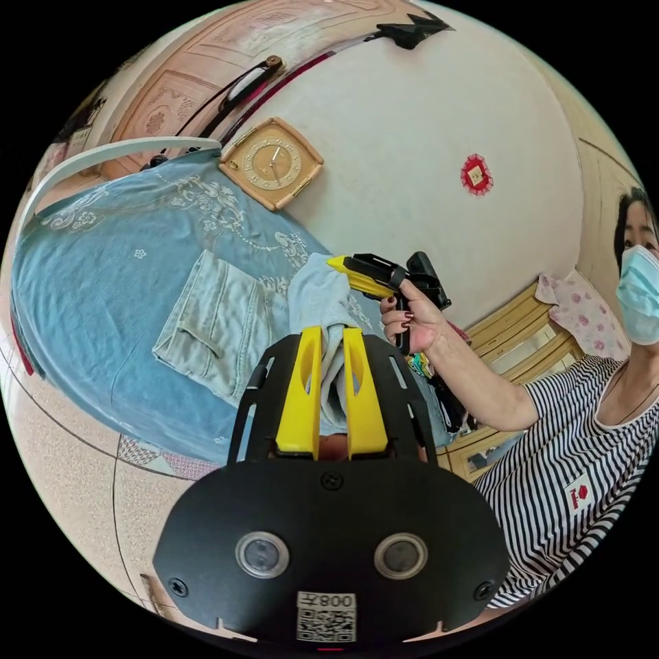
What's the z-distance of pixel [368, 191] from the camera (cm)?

about 103.7 cm

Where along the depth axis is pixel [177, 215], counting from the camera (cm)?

about 37.9 cm

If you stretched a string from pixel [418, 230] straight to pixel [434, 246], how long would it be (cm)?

about 21.8 cm

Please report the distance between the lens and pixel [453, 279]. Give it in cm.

about 162.1 cm

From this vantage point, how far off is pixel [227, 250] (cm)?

about 50.8 cm

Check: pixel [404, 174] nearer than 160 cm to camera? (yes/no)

yes

